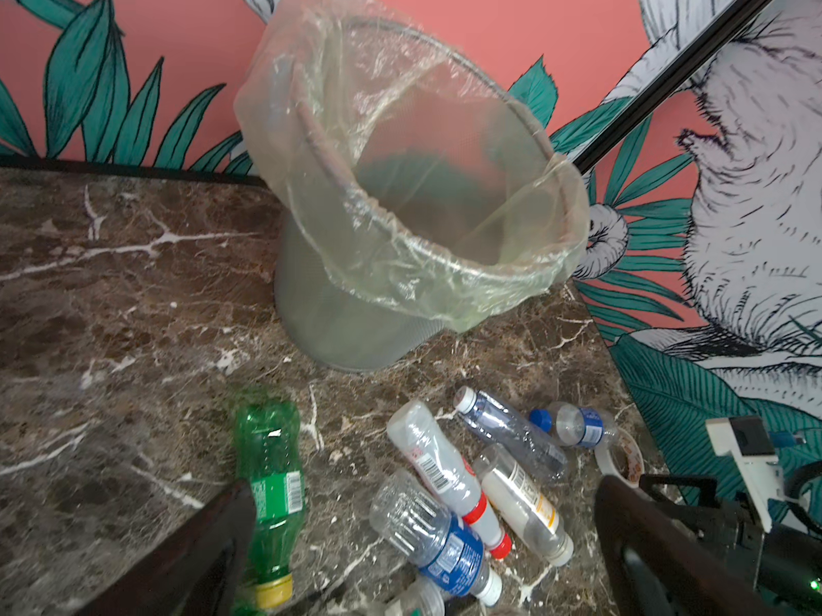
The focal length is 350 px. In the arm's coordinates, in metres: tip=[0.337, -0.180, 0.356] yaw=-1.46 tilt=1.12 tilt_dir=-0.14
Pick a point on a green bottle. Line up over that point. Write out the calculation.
Green bottle: at (265, 428)
Where the gripper would land: (270, 534)
Gap right in the image ≈ -0.023 m
Gap up in the image ≈ 0.080 m
Image right, in the arm's axes = (cos(yaw), sin(yaw)) = (cos(-1.46), sin(-1.46)) = (0.111, -0.994)
Image up, in the arm's axes = (-sin(yaw), cos(yaw)) = (0.994, 0.111)
Move = gap right * image right + gap up * image up = -0.023 * (0.111, -0.994) + 0.080 * (0.994, 0.111) = (0.077, 0.032) m
Goal = tip + move = (0.337, -0.180) + (0.077, 0.032) = (0.414, -0.148) m
Distance to move = sqrt(0.077^2 + 0.032^2) = 0.083 m
Lined up before moving (within 0.02 m)? 0.083 >= 0.02, so no
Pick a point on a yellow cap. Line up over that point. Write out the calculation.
Yellow cap: at (273, 593)
Where the gripper would land: (270, 534)
Gap right in the image ≈ 0.012 m
Gap up in the image ≈ -0.040 m
Image right, in the arm's axes = (cos(yaw), sin(yaw)) = (cos(-1.46), sin(-1.46)) = (0.111, -0.994)
Image up, in the arm's axes = (-sin(yaw), cos(yaw)) = (0.994, 0.111)
Move = gap right * image right + gap up * image up = 0.012 * (0.111, -0.994) + (-0.040) * (0.994, 0.111) = (-0.038, -0.016) m
Goal = tip + move = (0.337, -0.180) + (-0.038, -0.016) = (0.299, -0.196) m
Distance to move = sqrt((-0.038)^2 + (-0.016)^2) = 0.041 m
Lined up before moving (within 0.02 m)? 0.041 >= 0.02, so no
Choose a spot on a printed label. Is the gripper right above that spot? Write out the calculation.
Printed label: at (454, 570)
Where the gripper would land: (270, 534)
Gap right in the image ≈ 0.185 m
Gap up in the image ≈ -0.029 m
Image right, in the arm's axes = (cos(yaw), sin(yaw)) = (cos(-1.46), sin(-1.46)) = (0.111, -0.994)
Image up, in the arm's axes = (-sin(yaw), cos(yaw)) = (0.994, 0.111)
Move = gap right * image right + gap up * image up = 0.185 * (0.111, -0.994) + (-0.029) * (0.994, 0.111) = (-0.008, -0.187) m
Goal = tip + move = (0.337, -0.180) + (-0.008, -0.187) = (0.329, -0.367) m
Distance to move = sqrt((-0.008)^2 + (-0.187)^2) = 0.187 m
Lined up (within 0.02 m)? 0.187 >= 0.02, so no
